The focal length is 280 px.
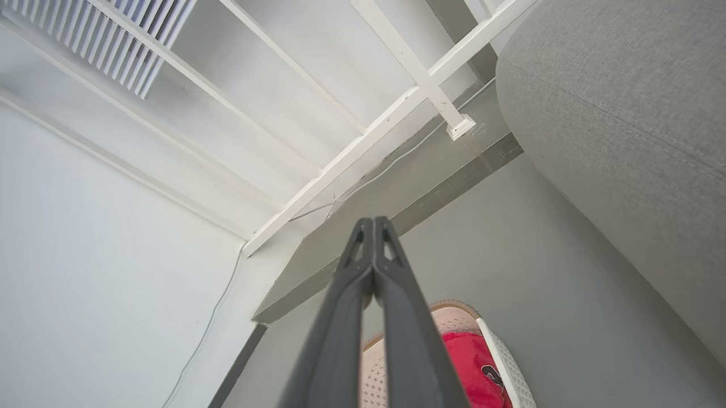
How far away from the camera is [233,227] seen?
37.53 inches

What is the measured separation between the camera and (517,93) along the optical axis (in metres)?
0.340

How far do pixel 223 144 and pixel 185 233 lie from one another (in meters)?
0.323

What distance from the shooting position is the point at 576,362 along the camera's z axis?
1.220 feet

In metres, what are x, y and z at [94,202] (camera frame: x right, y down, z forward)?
(-0.777, -0.002, 0.780)

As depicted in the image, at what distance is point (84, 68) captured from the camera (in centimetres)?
69.2

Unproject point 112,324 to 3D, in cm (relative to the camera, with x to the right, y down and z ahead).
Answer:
(-75.9, 37.0, 81.6)

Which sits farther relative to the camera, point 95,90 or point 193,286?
point 193,286

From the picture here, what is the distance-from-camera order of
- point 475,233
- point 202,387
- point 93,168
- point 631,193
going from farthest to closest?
1. point 202,387
2. point 93,168
3. point 475,233
4. point 631,193

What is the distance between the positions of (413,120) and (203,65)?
0.688 metres

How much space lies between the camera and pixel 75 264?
0.760 metres

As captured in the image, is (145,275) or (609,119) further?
(145,275)

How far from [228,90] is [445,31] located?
70.7 cm

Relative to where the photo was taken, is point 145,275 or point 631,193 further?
point 145,275

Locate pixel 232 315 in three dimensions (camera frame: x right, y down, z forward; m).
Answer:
(-0.474, 0.410, 1.011)

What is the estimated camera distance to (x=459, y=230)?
25.92 inches

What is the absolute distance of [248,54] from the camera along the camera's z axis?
0.839 metres

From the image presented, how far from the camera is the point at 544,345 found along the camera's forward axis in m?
0.410

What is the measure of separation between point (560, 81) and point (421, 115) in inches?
27.58

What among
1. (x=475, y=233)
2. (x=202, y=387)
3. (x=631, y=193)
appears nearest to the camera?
(x=631, y=193)

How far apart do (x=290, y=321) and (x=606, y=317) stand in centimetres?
88.7

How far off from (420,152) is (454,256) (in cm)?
35.3

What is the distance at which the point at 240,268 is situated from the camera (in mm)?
1014
